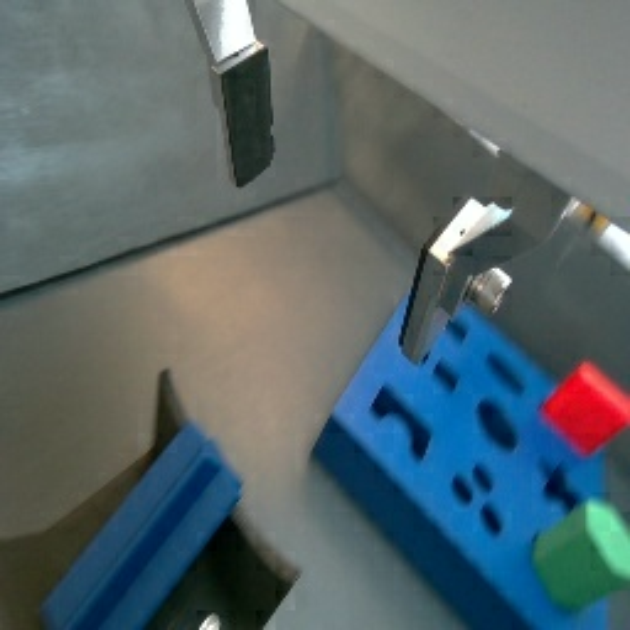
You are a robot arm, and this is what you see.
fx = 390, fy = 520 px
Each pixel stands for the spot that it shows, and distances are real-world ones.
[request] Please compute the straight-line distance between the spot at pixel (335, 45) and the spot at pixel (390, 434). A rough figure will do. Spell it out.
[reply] four hundred seventy-five millimetres
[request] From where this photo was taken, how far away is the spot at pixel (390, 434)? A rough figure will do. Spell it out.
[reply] three hundred four millimetres
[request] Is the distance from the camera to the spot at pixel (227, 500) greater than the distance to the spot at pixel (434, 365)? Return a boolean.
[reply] false
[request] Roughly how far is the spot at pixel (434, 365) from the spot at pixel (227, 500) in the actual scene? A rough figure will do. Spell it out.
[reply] two hundred forty-one millimetres
